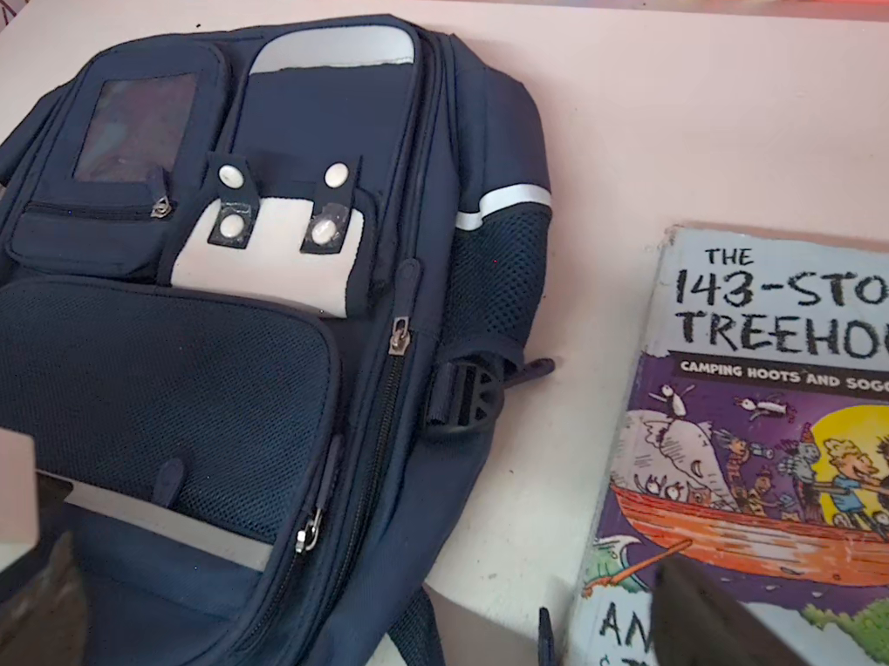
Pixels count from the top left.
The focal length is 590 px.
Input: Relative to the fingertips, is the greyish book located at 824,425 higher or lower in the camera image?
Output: Higher
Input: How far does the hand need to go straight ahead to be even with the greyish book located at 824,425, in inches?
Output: 4.9 inches
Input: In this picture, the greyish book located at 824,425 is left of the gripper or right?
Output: Right
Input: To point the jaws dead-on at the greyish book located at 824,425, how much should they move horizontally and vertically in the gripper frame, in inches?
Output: 7.1 inches right and 3.0 inches down
